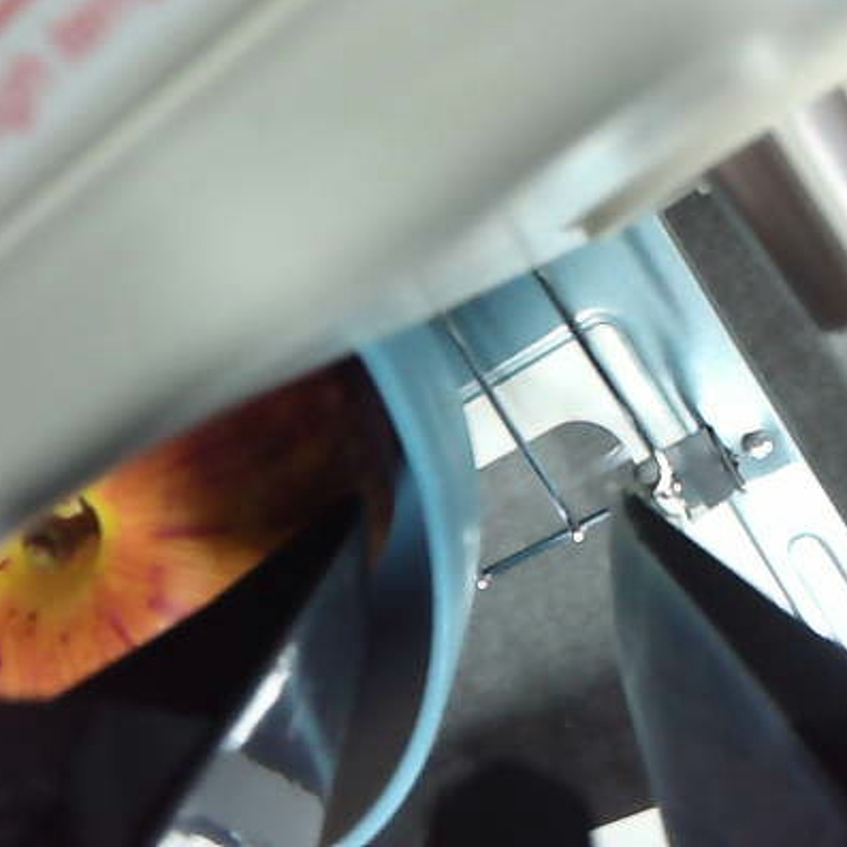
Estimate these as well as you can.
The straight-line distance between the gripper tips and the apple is 5.0 cm.
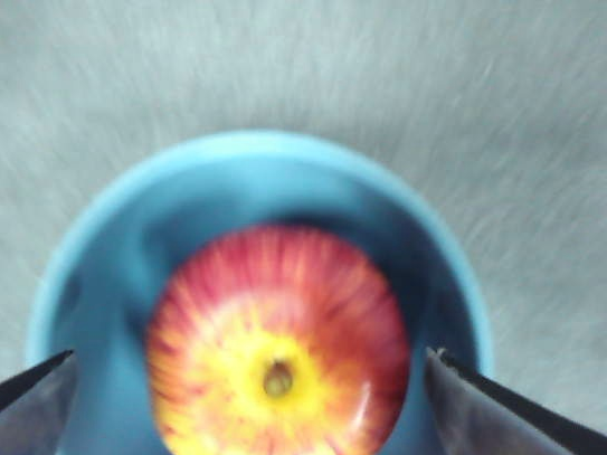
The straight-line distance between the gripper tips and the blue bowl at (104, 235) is 5.6 cm.
